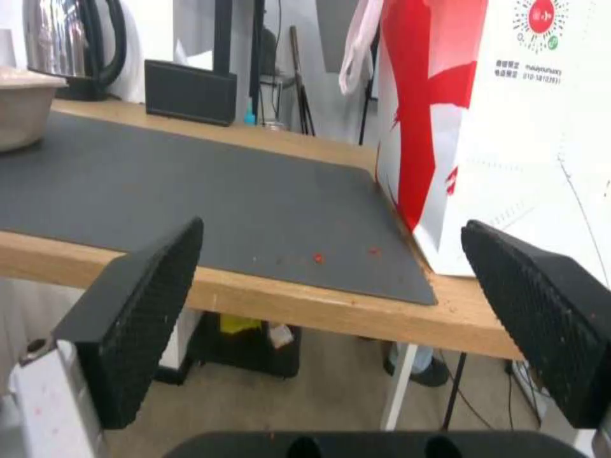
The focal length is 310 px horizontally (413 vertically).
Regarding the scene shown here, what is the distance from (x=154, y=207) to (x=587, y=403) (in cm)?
35.8

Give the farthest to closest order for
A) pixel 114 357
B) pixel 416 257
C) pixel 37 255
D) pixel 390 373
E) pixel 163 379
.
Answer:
pixel 390 373 → pixel 163 379 → pixel 416 257 → pixel 37 255 → pixel 114 357

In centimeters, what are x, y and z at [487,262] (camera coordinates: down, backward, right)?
(0.9, -10.5, 6.3)

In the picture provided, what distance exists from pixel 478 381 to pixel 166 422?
1.449 meters

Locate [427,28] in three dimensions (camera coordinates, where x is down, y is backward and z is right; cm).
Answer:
(-14.9, -30.6, 12.4)

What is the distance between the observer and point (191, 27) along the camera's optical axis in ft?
2.966

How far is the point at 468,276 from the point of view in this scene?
12.36 inches

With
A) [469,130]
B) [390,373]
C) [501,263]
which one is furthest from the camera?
[390,373]

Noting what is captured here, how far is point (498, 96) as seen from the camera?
274mm

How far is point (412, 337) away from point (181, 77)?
712 mm

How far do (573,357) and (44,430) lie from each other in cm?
11.1

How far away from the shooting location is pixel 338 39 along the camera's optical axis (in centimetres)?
187.5

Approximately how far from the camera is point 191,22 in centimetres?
90.0

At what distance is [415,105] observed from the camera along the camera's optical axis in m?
0.329

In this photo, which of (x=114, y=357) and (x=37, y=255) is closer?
(x=114, y=357)

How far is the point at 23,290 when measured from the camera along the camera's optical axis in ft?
3.391

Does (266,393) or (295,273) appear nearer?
(295,273)

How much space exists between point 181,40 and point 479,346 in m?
0.912

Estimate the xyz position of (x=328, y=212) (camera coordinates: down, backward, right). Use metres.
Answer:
(-0.015, -0.412, 0.033)

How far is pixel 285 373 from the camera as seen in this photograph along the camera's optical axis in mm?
1334

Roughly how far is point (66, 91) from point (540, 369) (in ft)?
3.123

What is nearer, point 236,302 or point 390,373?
point 236,302

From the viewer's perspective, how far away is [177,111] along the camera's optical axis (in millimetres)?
773
